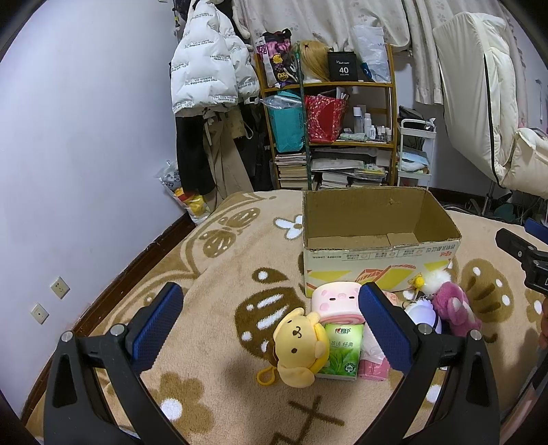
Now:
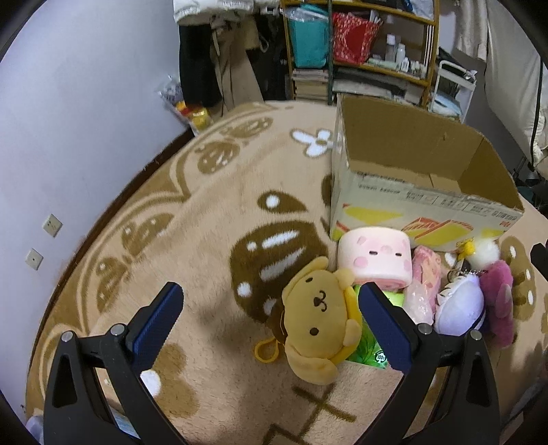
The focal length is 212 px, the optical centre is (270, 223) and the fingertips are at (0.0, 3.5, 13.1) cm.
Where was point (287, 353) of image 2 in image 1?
[279, 371]
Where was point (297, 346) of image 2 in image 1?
[284, 363]
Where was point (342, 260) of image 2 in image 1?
[314, 308]
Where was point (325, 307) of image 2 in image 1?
[300, 335]
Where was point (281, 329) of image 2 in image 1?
[273, 356]
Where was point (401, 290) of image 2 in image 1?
[360, 321]
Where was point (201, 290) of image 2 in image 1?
[214, 339]
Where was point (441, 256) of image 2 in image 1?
[398, 293]
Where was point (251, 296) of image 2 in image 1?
[252, 340]
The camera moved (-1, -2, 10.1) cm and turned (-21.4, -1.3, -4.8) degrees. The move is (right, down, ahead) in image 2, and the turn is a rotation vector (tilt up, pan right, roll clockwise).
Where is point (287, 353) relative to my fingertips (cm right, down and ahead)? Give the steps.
Same point in image 1: (279, 371)
Lens distortion: too large to triangulate
Depth ≈ 14.7 cm
Right of the camera ≈ 1.4 cm
Down from the camera ≈ 10.5 cm
From the fingertips = (right, down, depth) − fingertips = (1.4, 10.5, 14.7) − (0.0, 3.5, 13.1) = (1.4, 7.0, 1.6) cm
Between the fingers? no
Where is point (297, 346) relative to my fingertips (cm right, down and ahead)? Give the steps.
Same point in image 1: (284, 363)
Lens distortion: too large to triangulate
Depth ≈ 14.2 cm
Right of the camera ≈ 2.0 cm
Down from the camera ≈ 9.5 cm
From the fingertips = (right, down, depth) − fingertips = (2.0, 9.5, 14.2) − (0.0, 3.5, 13.1) = (2.0, 6.0, 1.1) cm
Between the fingers? no
